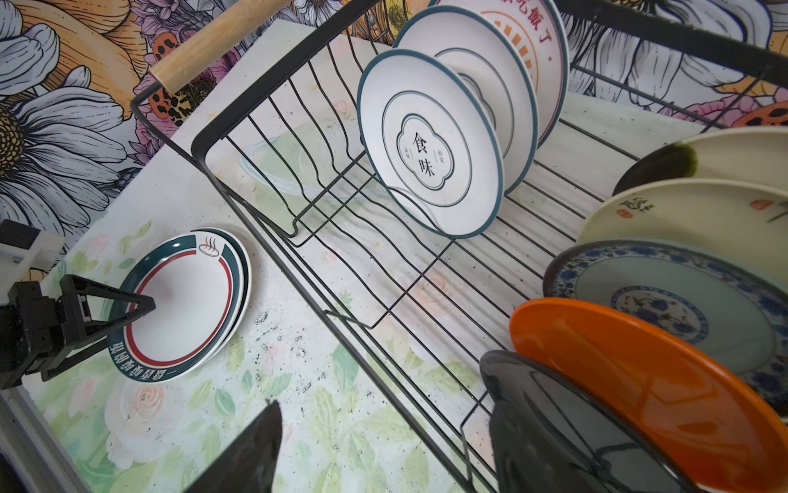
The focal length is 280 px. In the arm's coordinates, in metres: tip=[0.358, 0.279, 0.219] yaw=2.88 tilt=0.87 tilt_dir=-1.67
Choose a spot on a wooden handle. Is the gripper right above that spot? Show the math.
Wooden handle: pixel (214, 42)
Where the gripper would land: (420, 393)
Gap right in the image ≈ -0.136 m
Gap up in the image ≈ 0.243 m
Image right, in the arm's axes = (cos(yaw), sin(yaw)) = (cos(2.88), sin(2.88)) = (-0.966, 0.259)
Image up, in the arm's axes = (-sin(yaw), cos(yaw)) = (-0.259, -0.966)
Move = gap right × image right + gap up × image up = -0.136 × (-0.966, 0.259) + 0.243 × (-0.259, -0.966) = (0.068, -0.270) m
New position = tip + move = (0.358, 0.279) + (0.068, -0.270) = (0.426, 0.009) m
Distance to move = √(0.068² + (-0.270)²) = 0.278 m
Lined up (within 0.02 m)? 0.278 ≥ 0.02, so no
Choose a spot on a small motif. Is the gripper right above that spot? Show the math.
Small motif: pixel (626, 214)
Where the gripper would land: (420, 393)
Gap right in the image ≈ 0.177 m
Gap up in the image ≈ 0.126 m
Image right, in the arm's axes = (cos(yaw), sin(yaw)) = (cos(2.88), sin(2.88)) = (-0.966, 0.259)
Image up, in the arm's axes = (-sin(yaw), cos(yaw)) = (-0.259, -0.966)
Move = gap right × image right + gap up × image up = 0.177 × (-0.966, 0.259) + 0.126 × (-0.259, -0.966) = (-0.204, -0.076) m
New position = tip + move = (0.358, 0.279) + (-0.204, -0.076) = (0.154, 0.203) m
Distance to move = √((-0.204)² + (-0.076)²) = 0.218 m
Lined up (within 0.02 m)? 0.218 ≥ 0.02, so no
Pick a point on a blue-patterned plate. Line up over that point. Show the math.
Blue-patterned plate: pixel (682, 299)
Where the gripper would land: (420, 393)
Gap right in the image ≈ 0.181 m
Gap up in the image ≈ 0.057 m
Image right, in the arm's axes = (cos(yaw), sin(yaw)) = (cos(2.88), sin(2.88)) = (-0.966, 0.259)
Image up, in the arm's axes = (-sin(yaw), cos(yaw)) = (-0.259, -0.966)
Move = gap right × image right + gap up × image up = 0.181 × (-0.966, 0.259) + 0.057 × (-0.259, -0.966) = (-0.190, -0.008) m
New position = tip + move = (0.358, 0.279) + (-0.190, -0.008) = (0.168, 0.271) m
Distance to move = √((-0.190)² + (-0.008)²) = 0.190 m
Lined up to begin with (within 0.02 m)? 0.190 ≥ 0.02, so no
